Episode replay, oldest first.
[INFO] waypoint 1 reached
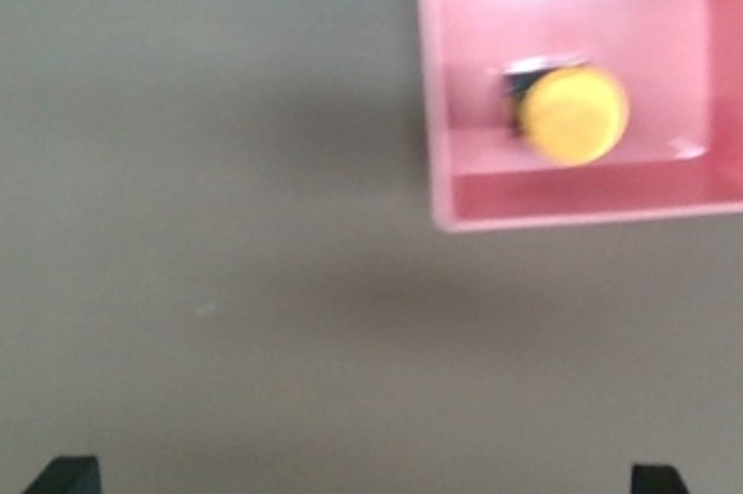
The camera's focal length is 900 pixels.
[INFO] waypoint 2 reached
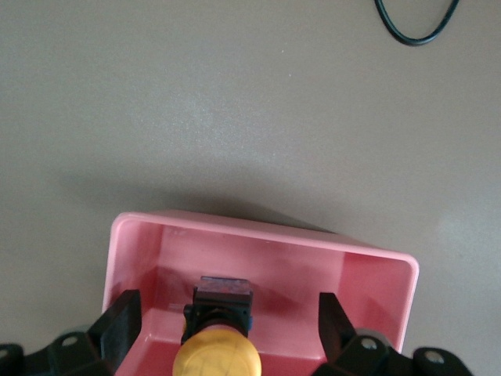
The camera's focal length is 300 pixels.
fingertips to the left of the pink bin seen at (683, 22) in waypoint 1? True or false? True
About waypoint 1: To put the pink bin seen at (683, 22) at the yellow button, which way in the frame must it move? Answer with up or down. Down
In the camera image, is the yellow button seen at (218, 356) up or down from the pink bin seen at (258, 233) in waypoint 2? Down
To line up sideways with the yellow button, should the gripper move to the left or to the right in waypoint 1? Right
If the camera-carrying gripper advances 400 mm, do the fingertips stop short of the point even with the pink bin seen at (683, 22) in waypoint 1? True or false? False
